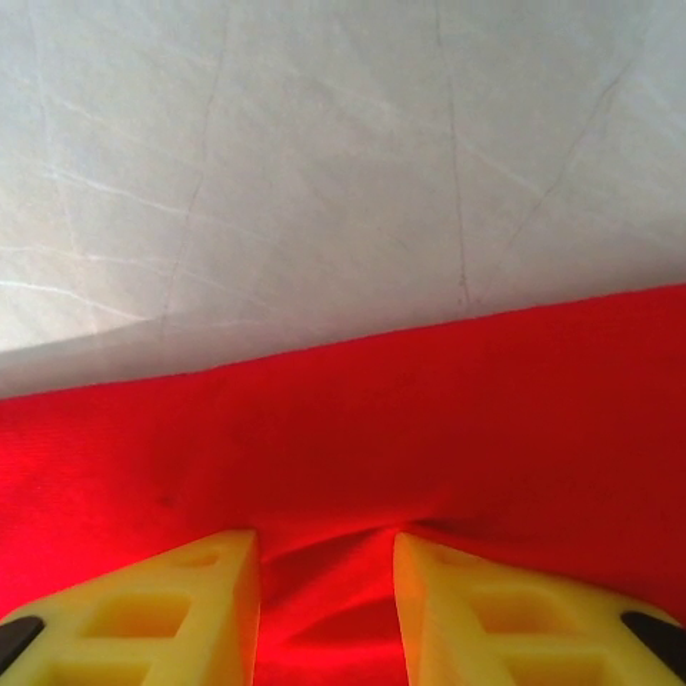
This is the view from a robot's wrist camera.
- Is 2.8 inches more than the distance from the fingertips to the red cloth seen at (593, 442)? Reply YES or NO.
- YES
